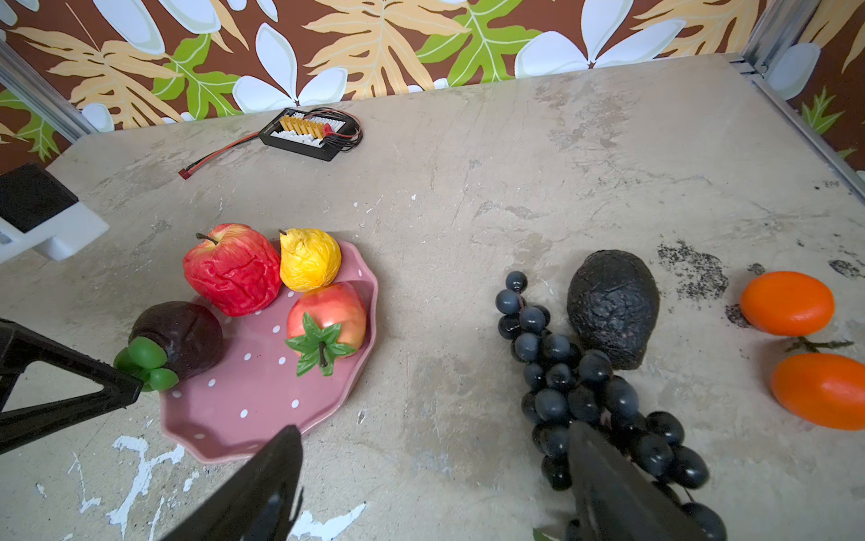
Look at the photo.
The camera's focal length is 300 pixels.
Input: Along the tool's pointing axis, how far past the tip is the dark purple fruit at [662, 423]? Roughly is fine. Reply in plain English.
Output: Measured along the approach axis, the fingertips are short of the dark purple fruit at [662, 423] by 5 centimetres.
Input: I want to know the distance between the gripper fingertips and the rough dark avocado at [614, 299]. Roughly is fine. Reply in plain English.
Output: Measured from the fingertips, the rough dark avocado at [614, 299] is 17 centimetres away.
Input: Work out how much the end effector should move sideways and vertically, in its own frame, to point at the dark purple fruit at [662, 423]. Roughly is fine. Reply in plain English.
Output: The alignment correction needed for the dark purple fruit at [662, 423] in the gripper's frame is 13 centimetres right and 6 centimetres down.
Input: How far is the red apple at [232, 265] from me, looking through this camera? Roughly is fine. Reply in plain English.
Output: In this image, the depth of the red apple at [232, 265] is roughly 25 centimetres.
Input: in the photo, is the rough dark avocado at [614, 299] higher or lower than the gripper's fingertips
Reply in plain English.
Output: In the photo, the rough dark avocado at [614, 299] appears higher than the gripper's fingertips.
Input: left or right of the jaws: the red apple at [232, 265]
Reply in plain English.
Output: To center on the red apple at [232, 265], the arm must translate left.
